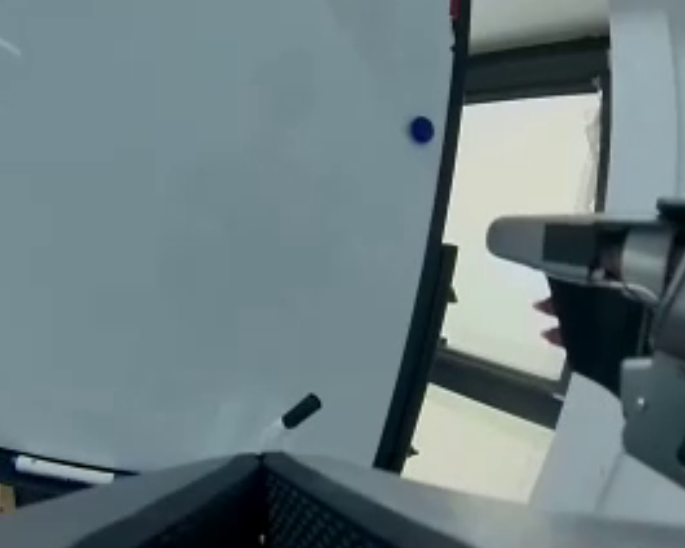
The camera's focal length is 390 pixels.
(1) Compare the depth of the surface at (195,298) and the magnet @ (420,127). Which is farther? Reply in plain English.
Solution: In this photo, of the surface at (195,298) and the magnet @ (420,127), the more distant one is the magnet @ (420,127).
(2) Work out how far the surface at (1,314) is from the camera's viewpoint. Round it. Reply in plain English.
Solution: The range from the camera to the surface at (1,314) is 0.28 m.
(3) Camera distance of the surface at (308,270)? Round it. Reply in plain English.
Solution: The estimated depth of the surface at (308,270) from the camera is 0.40 m.
(4) Quick sanity check: the surface at (58,11) more than 0.11 m out from the camera? Reply YES or NO.
Solution: YES
